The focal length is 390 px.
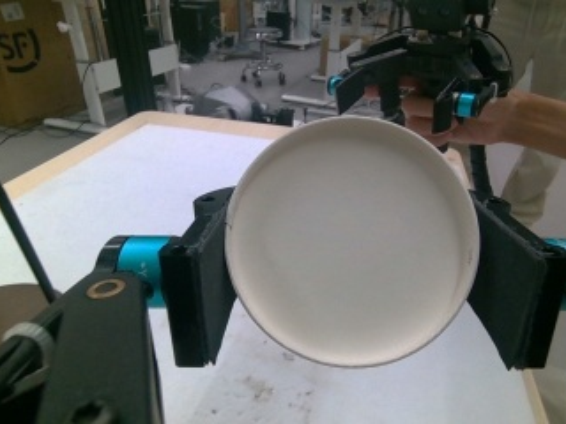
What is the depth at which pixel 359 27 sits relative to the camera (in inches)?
125.52

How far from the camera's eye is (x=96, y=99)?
2.075 metres

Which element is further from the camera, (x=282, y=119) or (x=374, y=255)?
(x=282, y=119)

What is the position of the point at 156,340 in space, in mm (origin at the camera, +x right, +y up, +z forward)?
(-91, -93, 287)

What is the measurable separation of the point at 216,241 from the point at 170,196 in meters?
0.391

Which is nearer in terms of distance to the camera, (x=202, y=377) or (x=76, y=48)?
(x=202, y=377)

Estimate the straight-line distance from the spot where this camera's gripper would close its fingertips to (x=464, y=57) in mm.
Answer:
232

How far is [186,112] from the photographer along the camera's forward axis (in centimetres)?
231.5

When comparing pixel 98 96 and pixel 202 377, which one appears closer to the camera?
pixel 202 377

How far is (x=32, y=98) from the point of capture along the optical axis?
2199mm

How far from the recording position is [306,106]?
2841mm

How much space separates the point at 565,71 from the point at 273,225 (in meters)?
1.227

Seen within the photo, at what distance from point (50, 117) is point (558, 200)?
8.822 feet

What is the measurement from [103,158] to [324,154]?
1.709ft

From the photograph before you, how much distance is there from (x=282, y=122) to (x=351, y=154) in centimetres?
199.2

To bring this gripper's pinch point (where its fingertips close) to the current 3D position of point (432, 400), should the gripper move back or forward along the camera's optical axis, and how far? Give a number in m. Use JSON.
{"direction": "forward", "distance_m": 0.128}

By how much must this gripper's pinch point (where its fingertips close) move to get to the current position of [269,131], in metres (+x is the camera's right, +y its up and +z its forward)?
(-0.040, 0.146, 0.552)

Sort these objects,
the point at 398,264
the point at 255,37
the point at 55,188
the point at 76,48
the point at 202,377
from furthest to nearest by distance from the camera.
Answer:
the point at 255,37 → the point at 76,48 → the point at 55,188 → the point at 202,377 → the point at 398,264

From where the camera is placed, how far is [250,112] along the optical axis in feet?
6.638

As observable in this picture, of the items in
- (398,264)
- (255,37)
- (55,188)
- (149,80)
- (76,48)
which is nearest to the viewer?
(398,264)

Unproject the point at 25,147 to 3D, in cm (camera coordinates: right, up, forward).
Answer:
(-129.3, 32.6, 203.4)

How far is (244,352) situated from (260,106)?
1953 mm

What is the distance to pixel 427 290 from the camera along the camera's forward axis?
0.077 metres

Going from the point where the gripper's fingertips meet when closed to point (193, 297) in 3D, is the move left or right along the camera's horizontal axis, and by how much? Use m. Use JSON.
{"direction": "left", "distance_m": 0.035}

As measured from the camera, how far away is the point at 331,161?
0.268 ft

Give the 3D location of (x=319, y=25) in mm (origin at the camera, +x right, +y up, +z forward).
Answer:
(425, 2158, 4403)

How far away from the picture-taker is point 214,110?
1996 mm
